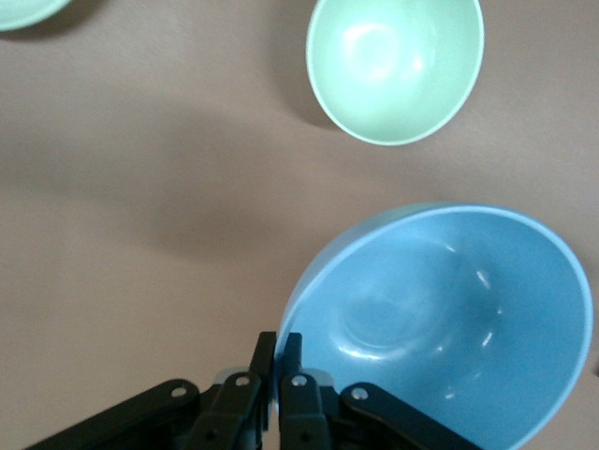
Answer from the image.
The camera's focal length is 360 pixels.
**How far is the surface at (57,224) from where the picture was taken?**
33.7 cm

**Give the depth of the surface at (334,116) relative to the camera.**
28.2 cm

**Estimate, in the real 3D scene, the distance from the surface at (328,77) to the surface at (534,89).**
20.5 cm

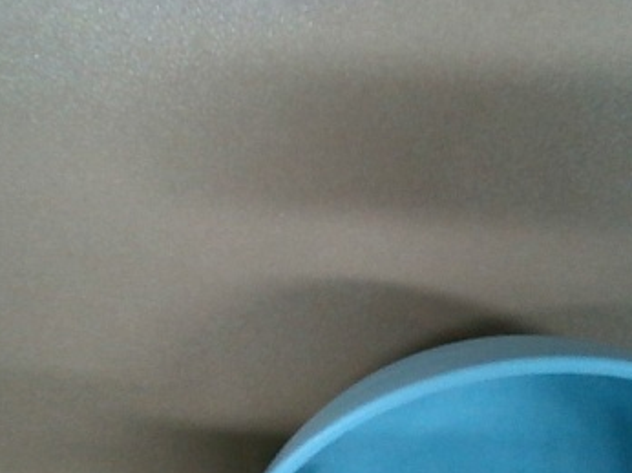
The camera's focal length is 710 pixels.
**How far is the surface at (242,59) from where the picture was taken?**
16.7 cm

**Give the depth of the surface at (579,333) relative to the camera.**
17.6 cm

**Estimate, in the real 3D scene, the distance from the surface at (338,112) to the surface at (406,367).**
6.1 cm

